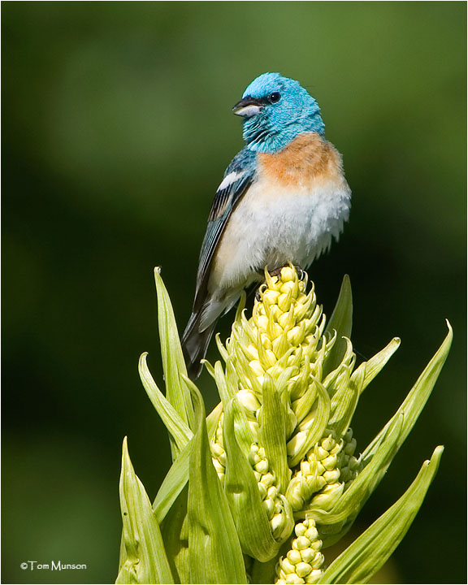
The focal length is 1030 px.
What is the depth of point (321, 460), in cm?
42.6
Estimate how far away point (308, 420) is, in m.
0.44
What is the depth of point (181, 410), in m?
0.46
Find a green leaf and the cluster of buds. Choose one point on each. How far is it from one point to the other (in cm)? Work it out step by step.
Green leaf: pixel (210, 516), depth ≈ 40.8 cm
Cluster of buds: pixel (301, 412), depth ≈ 43.6 cm
Offset across the image ≈ 5.4 cm
Depth offset = 43.6 − 40.8 = 2.8 cm
Distance = √(offset across the image² + depth offset²) = √(5.4² + 2.8²) = 6.1 cm
